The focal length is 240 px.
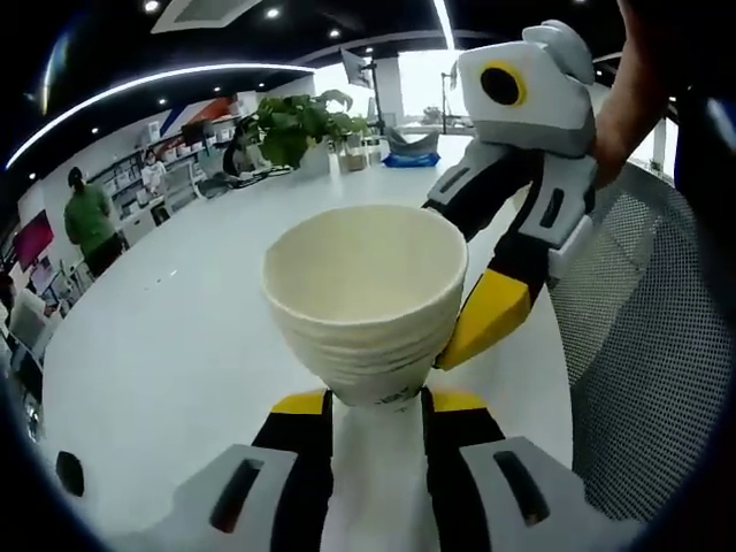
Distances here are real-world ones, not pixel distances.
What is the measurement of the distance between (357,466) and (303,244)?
13.8 centimetres

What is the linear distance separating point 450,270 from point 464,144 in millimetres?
1346

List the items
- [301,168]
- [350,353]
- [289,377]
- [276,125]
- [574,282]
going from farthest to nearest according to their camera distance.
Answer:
[301,168] > [276,125] > [574,282] > [289,377] > [350,353]

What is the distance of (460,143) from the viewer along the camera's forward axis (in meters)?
1.175

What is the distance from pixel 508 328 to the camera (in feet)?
0.299

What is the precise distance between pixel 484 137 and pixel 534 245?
94mm

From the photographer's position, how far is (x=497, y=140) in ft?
0.410

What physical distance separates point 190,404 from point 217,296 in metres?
0.159

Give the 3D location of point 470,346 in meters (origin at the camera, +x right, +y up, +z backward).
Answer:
(0.041, -0.030, -0.093)

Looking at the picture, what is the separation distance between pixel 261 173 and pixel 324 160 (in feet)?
1.443

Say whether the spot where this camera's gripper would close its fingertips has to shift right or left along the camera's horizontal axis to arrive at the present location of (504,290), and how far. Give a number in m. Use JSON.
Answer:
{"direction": "right", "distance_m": 0.056}

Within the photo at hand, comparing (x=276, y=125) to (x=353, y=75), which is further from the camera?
(x=353, y=75)

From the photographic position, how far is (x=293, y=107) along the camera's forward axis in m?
0.584

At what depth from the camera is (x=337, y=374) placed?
7.8 cm

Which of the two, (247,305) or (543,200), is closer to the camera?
(543,200)

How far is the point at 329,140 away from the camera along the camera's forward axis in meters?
0.698

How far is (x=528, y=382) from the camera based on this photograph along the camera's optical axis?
14.8cm

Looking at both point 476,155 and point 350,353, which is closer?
point 350,353

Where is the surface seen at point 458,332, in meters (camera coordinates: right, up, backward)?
(0.035, -0.024, -0.095)

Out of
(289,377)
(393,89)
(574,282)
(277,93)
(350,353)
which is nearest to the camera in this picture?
(350,353)

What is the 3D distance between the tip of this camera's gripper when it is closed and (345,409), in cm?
5.7

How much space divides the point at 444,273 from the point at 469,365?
115mm

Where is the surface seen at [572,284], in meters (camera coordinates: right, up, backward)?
(0.235, -0.011, -0.217)

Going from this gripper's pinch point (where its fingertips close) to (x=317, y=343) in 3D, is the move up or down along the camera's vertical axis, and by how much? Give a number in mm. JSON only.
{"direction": "up", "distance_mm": 31}

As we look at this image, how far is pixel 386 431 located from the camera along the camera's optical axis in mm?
138

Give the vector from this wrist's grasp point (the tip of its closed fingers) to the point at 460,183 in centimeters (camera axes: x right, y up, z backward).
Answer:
(5.8, 10.9, -1.7)

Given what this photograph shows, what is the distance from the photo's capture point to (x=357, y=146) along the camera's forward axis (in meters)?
0.691
